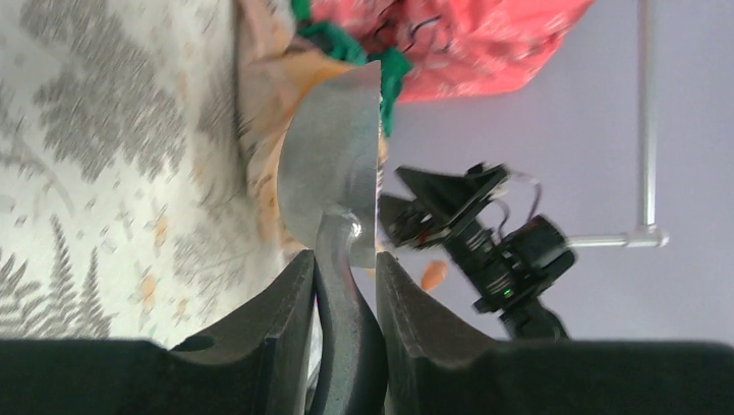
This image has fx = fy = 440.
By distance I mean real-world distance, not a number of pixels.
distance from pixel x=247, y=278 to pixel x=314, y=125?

27.0cm.

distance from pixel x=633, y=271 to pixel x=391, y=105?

54.6cm.

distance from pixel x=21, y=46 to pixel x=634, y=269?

93.2cm.

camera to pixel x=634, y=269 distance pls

82.4cm.

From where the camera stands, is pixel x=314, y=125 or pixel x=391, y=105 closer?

Pixel x=314, y=125.

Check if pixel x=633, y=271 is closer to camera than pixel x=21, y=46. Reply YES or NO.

NO.

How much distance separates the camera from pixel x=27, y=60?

15.7cm.

